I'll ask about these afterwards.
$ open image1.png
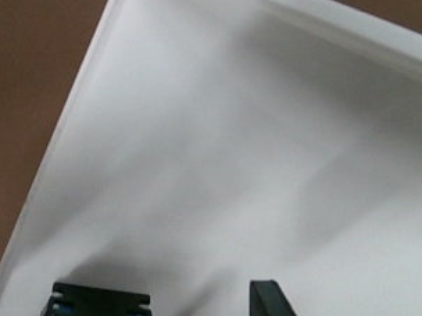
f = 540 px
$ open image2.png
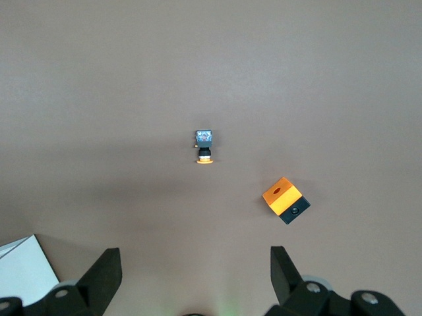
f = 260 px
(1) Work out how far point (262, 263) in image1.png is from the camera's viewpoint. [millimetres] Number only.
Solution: 193
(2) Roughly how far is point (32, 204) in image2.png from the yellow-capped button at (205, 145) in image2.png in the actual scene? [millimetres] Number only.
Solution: 458
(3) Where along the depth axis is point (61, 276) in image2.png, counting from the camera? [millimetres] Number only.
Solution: 668
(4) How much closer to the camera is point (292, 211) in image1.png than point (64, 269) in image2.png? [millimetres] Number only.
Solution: 476
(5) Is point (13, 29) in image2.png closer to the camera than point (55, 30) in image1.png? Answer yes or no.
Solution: No
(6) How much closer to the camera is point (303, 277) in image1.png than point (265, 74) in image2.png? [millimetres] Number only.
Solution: 386
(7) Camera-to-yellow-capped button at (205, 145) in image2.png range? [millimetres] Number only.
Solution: 583
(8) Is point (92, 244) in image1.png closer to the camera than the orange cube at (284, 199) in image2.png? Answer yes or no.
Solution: Yes
